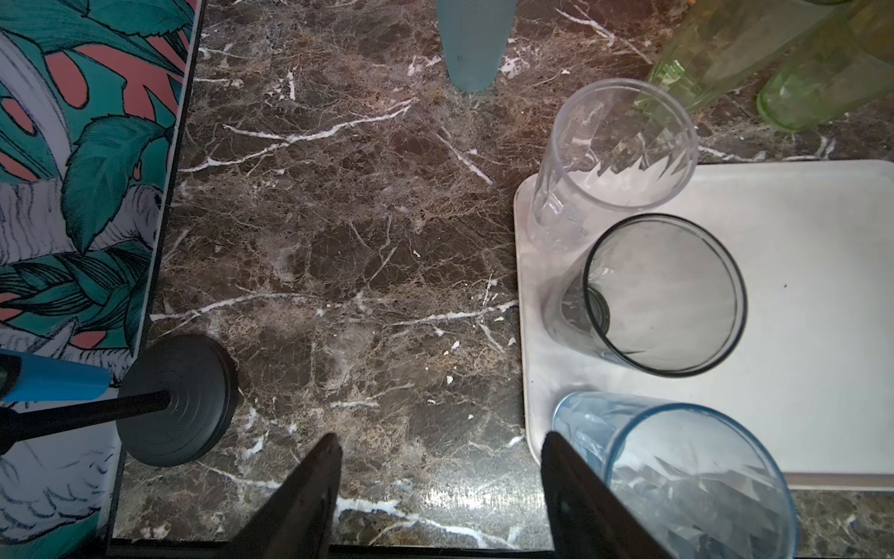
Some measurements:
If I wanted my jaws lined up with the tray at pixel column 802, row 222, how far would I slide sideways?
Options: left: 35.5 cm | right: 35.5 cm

right: 35.5 cm

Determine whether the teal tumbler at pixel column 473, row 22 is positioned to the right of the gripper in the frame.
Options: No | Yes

Yes

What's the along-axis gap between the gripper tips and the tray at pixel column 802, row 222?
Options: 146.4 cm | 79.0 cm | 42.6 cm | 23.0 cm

23.0 cm

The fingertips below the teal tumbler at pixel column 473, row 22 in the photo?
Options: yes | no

yes

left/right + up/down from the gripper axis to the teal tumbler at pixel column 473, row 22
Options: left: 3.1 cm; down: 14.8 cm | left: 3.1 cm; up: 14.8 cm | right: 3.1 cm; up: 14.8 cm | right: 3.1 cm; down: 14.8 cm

right: 3.1 cm; up: 14.8 cm

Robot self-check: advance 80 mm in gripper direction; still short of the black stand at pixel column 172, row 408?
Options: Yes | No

Yes

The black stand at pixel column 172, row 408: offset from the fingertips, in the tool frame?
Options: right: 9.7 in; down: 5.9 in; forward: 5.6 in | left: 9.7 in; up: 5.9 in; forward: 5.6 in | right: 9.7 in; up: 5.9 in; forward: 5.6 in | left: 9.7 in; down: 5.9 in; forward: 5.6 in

left: 9.7 in; down: 5.9 in; forward: 5.6 in

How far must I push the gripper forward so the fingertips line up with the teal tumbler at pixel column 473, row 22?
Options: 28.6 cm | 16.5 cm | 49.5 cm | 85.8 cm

28.6 cm

